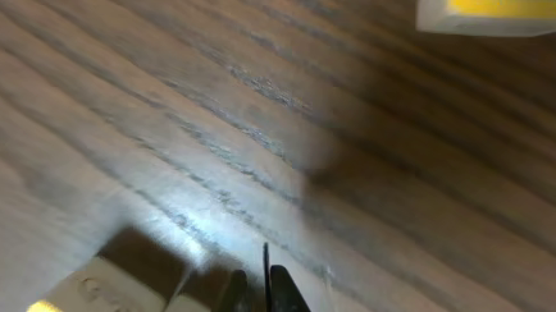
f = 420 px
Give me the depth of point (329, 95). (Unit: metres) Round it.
Close to 0.12 m.
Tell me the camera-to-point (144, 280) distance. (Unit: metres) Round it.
Roughly 0.13 m.
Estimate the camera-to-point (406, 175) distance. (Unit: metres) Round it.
Approximately 0.12 m.
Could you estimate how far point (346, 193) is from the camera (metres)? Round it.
Around 0.12 m.
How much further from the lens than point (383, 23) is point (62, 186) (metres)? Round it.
Depth difference is 0.02 m.
